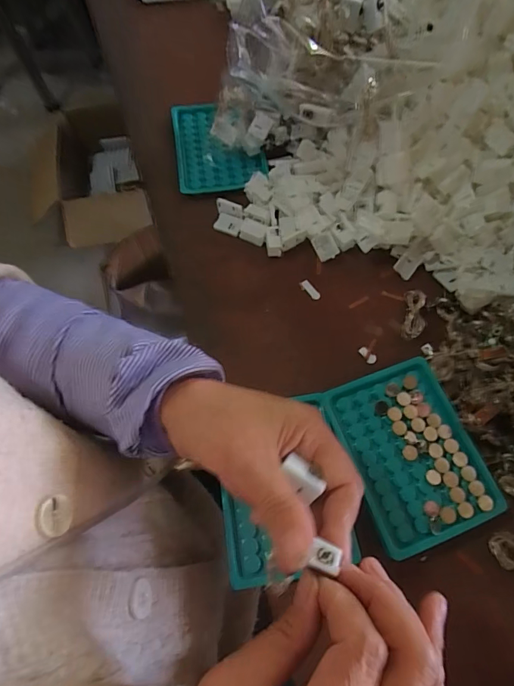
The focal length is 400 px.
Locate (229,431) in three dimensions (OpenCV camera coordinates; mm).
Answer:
(-13, 49, 216)

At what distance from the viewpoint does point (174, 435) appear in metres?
0.236

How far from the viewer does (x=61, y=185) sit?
162.8cm

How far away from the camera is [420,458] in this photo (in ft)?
0.956

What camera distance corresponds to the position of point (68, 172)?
158.7 cm

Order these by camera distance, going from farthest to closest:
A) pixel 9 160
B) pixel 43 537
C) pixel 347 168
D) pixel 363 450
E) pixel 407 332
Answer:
pixel 9 160, pixel 347 168, pixel 407 332, pixel 363 450, pixel 43 537

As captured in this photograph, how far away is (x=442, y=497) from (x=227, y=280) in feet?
0.891

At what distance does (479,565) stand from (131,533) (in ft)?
0.852

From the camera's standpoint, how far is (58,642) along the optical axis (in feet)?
0.663

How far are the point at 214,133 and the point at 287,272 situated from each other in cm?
17.1

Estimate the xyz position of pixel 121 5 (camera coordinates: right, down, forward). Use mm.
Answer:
(-217, -553, 718)

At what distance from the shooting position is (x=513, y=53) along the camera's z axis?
384 millimetres

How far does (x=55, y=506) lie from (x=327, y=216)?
0.336 meters

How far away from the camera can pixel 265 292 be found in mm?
392

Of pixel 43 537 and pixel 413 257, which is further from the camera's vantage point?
pixel 413 257

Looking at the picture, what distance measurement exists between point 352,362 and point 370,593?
0.693 ft

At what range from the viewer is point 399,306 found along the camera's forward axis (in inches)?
14.78

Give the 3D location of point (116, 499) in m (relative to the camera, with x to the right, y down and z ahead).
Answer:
(-0.095, 0.109, 0.279)

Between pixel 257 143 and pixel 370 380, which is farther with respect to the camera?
pixel 257 143

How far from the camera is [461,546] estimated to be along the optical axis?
0.277 metres

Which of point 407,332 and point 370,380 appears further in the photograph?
point 407,332

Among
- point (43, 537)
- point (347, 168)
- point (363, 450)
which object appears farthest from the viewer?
point (347, 168)

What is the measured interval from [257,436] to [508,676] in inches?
9.64
